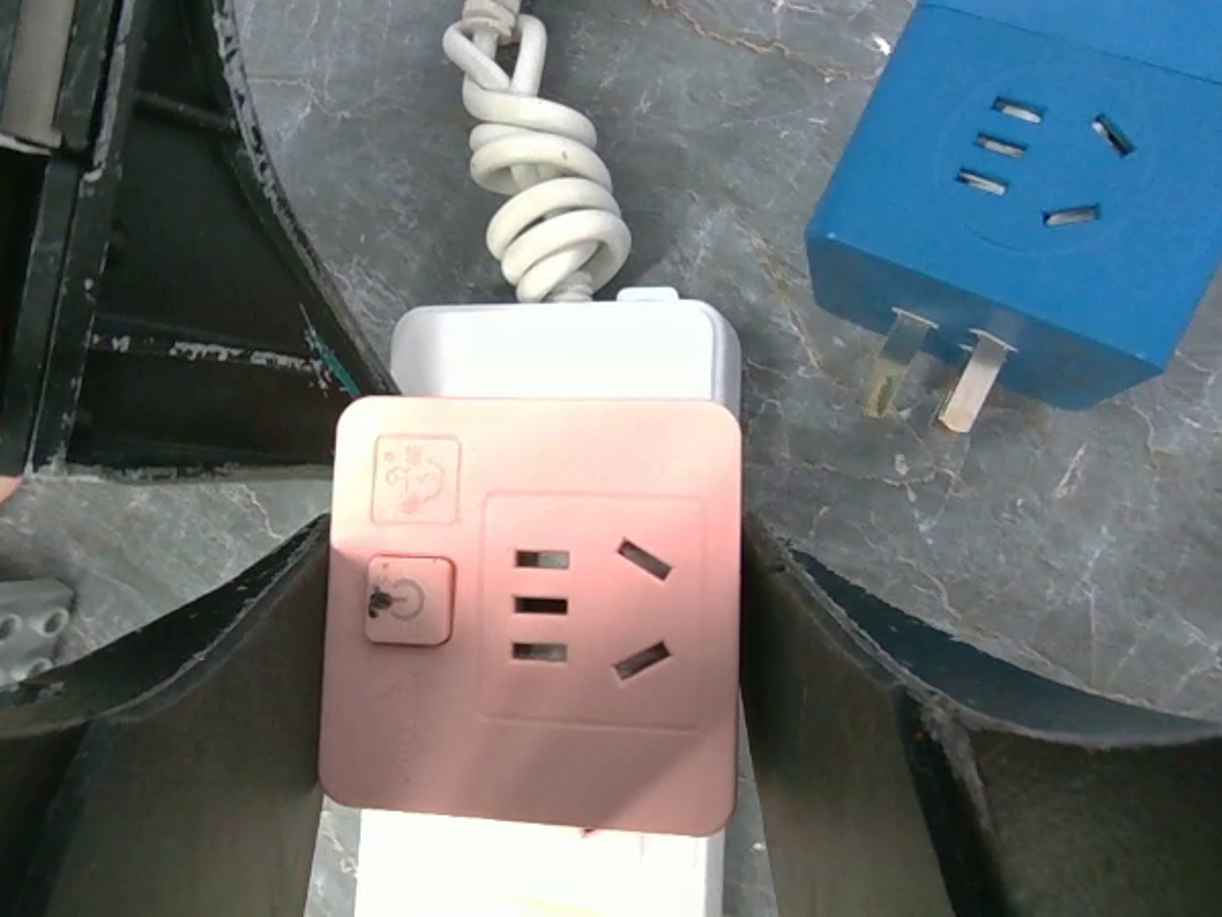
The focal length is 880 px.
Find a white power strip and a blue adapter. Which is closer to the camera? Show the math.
White power strip: pixel (646, 347), depth ~ 18.5 cm
Blue adapter: pixel (1096, 82), depth ~ 13.7 cm
Depths: 13.7 < 18.5
Closer: blue adapter
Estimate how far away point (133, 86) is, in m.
0.13
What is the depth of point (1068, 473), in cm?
18.6
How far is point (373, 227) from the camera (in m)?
0.24
